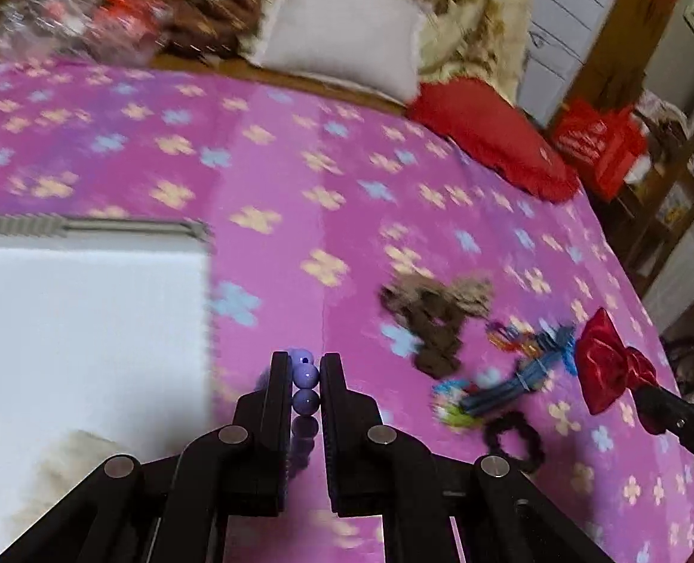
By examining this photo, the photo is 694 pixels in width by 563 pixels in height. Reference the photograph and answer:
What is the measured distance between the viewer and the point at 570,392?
350 mm

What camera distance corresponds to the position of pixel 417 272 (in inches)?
14.78

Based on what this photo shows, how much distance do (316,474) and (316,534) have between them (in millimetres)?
42

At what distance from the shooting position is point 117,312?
0.756ft

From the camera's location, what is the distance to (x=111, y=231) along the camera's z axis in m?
0.246

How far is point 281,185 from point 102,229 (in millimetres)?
201

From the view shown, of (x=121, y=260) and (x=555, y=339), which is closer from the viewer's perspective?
(x=121, y=260)

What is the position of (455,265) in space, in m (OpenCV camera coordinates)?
(0.124, -0.018, 0.407)

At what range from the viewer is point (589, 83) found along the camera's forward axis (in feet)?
3.347

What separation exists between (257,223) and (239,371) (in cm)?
15.3

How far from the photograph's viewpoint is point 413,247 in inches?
15.78

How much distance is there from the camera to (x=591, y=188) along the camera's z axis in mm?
994

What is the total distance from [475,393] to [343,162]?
1.069ft

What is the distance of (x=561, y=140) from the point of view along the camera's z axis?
1.131 meters

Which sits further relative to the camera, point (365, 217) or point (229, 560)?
point (365, 217)

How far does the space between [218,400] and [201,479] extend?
179mm

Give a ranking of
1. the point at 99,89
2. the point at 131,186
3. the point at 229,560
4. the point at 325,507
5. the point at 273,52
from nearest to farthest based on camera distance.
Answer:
the point at 229,560 → the point at 325,507 → the point at 131,186 → the point at 99,89 → the point at 273,52

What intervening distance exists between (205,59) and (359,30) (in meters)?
0.363

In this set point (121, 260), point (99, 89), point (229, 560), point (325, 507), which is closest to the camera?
point (229, 560)

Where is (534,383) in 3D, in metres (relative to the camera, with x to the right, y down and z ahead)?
(0.190, 0.101, 0.325)

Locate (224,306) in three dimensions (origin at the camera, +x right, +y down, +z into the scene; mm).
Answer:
(-94, 19, 272)

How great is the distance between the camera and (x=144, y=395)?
20.4cm

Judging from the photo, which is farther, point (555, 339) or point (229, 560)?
point (555, 339)
